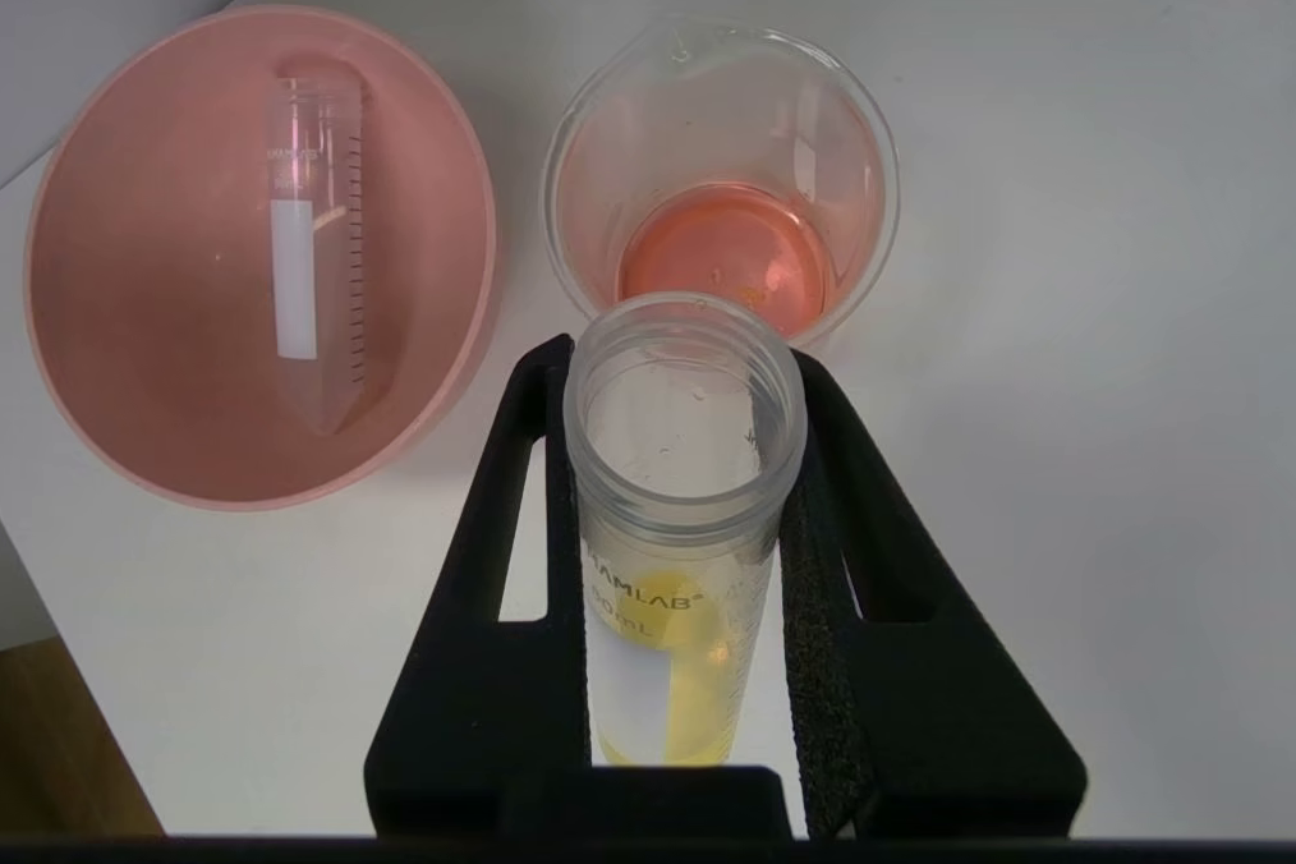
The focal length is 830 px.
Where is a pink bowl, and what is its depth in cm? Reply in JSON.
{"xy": [147, 248], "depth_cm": 28.0}
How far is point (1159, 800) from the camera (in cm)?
25.5
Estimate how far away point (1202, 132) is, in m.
0.27
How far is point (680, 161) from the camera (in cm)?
26.9
